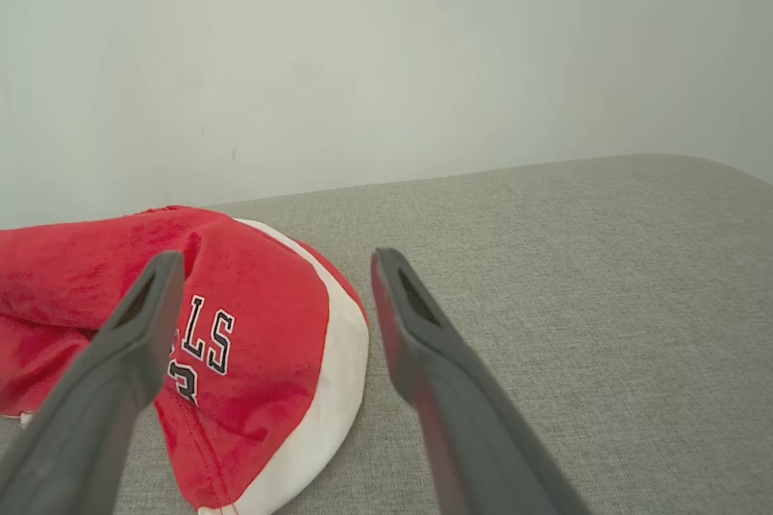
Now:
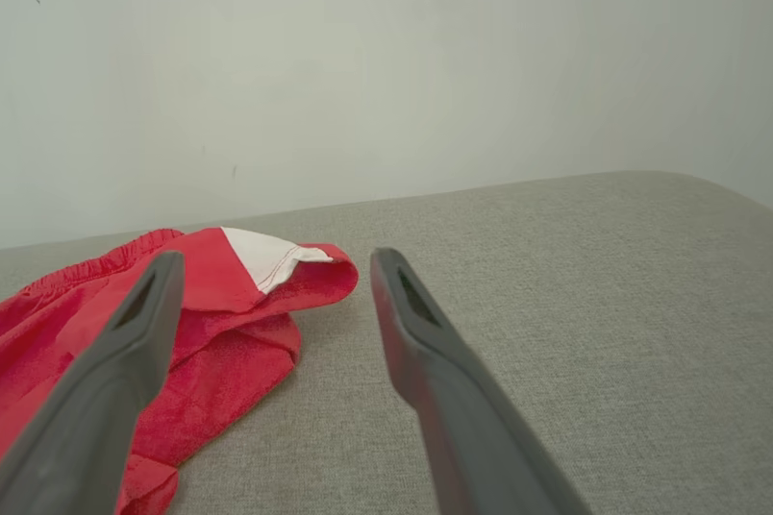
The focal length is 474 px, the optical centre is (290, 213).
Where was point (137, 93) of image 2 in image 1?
[132, 72]
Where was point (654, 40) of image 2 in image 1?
[669, 19]
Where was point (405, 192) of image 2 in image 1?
[409, 176]
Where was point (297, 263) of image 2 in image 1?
moved
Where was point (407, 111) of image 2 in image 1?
[412, 92]
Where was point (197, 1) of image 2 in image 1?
out of view
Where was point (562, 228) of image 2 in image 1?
[578, 212]
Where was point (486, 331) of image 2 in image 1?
[502, 319]
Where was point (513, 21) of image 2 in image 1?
out of view
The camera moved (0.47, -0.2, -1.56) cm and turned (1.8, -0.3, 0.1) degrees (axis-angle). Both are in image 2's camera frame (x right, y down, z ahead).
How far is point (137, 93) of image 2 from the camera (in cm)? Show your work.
Match in image 1: (132, 72)
Lens distortion: small
Without the rotation = (132, 72) rotated by (-1.8, 0.3, -0.1) degrees = (136, 89)
Shift in y = 89 - 93 = -4 px, too small to triangulate
Depth by eye ≈ 58.3 cm
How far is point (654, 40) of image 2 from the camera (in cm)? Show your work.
Match in image 1: (669, 19)
Lens distortion: too large to triangulate
Depth by eye ≈ 51.1 cm
